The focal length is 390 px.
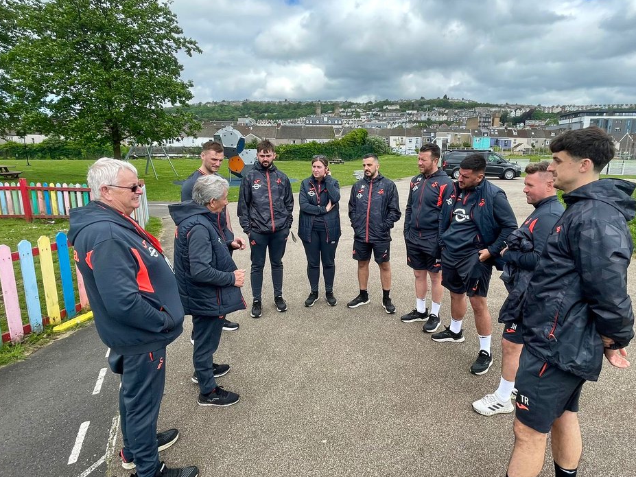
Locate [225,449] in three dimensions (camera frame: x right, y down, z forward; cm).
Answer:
(-65, 149, 284)

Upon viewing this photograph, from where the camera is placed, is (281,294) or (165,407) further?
(281,294)

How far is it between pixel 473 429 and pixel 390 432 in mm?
632

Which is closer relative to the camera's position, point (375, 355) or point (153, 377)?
point (153, 377)

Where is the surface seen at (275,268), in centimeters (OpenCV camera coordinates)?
(-55, 40, 525)

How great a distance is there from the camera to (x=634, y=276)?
6.00m

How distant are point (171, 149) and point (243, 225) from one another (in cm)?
7435

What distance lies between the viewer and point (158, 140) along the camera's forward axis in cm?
2070

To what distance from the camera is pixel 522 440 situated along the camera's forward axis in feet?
6.48

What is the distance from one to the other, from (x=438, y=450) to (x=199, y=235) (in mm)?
2330

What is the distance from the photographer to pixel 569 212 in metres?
1.77

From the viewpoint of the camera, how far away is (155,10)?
20139 millimetres

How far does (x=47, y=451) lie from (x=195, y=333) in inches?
47.2

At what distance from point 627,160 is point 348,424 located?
50.1 m

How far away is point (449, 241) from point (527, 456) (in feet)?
6.69

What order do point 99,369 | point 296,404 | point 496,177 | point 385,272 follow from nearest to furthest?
point 296,404 → point 99,369 → point 385,272 → point 496,177

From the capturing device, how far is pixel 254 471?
8.61ft

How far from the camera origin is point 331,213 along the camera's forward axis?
5.07 metres

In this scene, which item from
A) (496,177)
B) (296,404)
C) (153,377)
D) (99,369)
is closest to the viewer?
(153,377)

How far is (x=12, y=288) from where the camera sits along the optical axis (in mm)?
4268

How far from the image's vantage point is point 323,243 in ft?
17.1

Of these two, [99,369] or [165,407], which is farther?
[99,369]

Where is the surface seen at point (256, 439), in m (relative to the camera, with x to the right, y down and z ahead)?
(-0.44, 1.48, 2.92)
